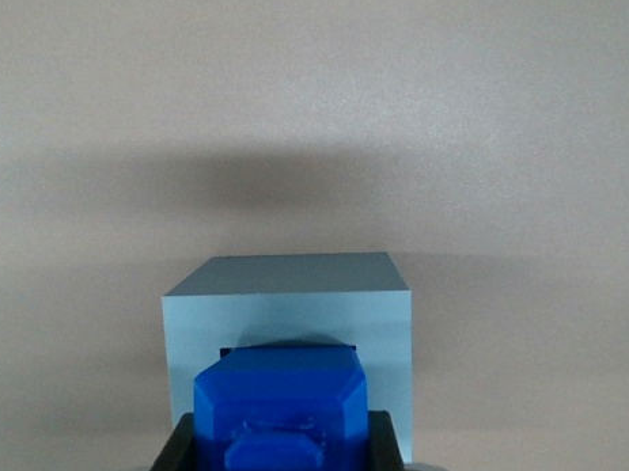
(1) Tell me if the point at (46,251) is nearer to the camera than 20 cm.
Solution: No
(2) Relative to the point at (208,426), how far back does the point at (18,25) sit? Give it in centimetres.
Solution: 12.2 cm
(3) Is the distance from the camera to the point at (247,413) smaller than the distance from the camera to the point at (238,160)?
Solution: Yes
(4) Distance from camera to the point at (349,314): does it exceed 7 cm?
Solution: Yes
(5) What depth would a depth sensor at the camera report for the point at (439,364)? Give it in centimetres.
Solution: 27.0 cm
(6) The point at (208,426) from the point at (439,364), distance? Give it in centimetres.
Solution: 16.8 cm
